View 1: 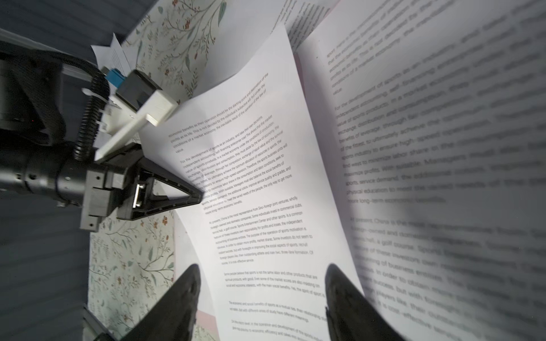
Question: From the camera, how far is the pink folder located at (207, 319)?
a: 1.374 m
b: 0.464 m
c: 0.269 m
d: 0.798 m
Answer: c

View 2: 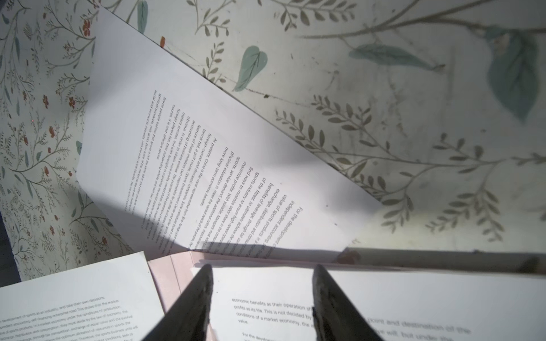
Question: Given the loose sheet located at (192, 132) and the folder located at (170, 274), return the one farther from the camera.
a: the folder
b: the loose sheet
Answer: a

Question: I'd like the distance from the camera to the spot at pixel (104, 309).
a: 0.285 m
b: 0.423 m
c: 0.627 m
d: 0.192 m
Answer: d

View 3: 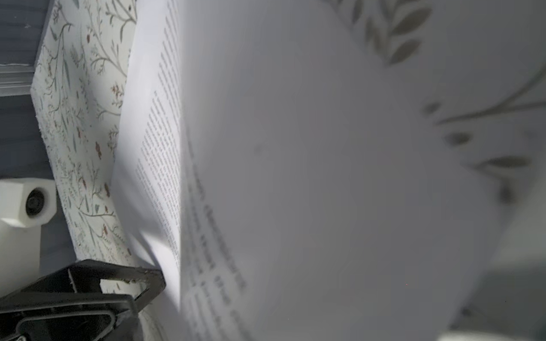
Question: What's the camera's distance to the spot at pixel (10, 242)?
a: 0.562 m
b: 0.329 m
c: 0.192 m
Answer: c

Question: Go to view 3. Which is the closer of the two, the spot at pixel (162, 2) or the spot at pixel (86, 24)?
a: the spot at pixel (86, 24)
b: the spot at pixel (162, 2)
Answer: b

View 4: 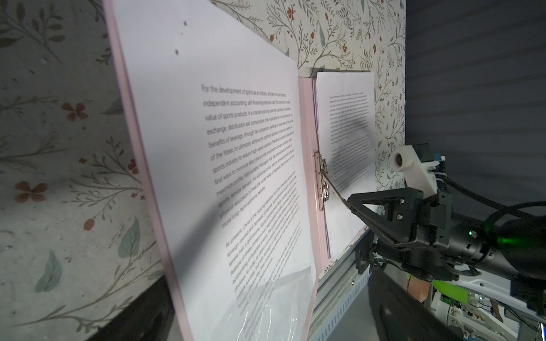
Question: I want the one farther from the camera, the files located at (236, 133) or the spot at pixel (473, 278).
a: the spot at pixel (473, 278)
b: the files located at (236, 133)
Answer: a

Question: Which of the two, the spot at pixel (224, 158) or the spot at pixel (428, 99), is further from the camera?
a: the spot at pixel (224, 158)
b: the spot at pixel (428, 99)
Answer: b

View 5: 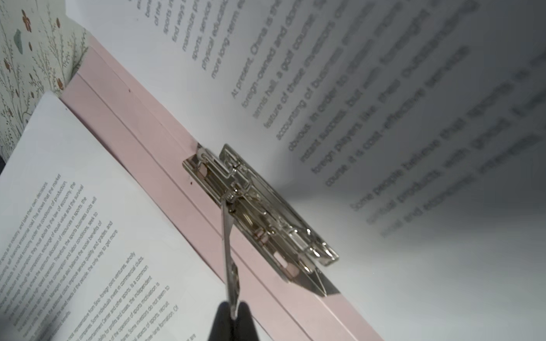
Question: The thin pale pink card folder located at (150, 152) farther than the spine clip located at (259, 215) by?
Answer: 0.020 m.

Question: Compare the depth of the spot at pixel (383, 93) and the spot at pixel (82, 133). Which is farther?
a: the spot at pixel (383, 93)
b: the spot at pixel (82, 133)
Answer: b

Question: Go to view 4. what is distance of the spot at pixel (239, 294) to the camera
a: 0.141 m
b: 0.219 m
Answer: a

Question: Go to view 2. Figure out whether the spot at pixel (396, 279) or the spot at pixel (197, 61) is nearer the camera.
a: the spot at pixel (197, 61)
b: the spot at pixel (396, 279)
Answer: b

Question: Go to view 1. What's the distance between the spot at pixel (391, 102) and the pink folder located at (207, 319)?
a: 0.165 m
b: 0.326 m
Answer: b

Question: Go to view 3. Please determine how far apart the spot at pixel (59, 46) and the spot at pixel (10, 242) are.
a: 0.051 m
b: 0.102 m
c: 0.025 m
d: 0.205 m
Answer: d

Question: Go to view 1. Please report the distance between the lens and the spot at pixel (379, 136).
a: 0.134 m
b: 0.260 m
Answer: a

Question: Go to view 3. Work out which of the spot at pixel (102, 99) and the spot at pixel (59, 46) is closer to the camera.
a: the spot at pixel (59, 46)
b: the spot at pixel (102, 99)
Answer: b

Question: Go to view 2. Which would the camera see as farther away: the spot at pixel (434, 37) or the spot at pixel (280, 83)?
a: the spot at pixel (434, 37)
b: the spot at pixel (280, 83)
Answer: b

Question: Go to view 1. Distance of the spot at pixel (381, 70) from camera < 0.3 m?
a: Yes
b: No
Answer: a

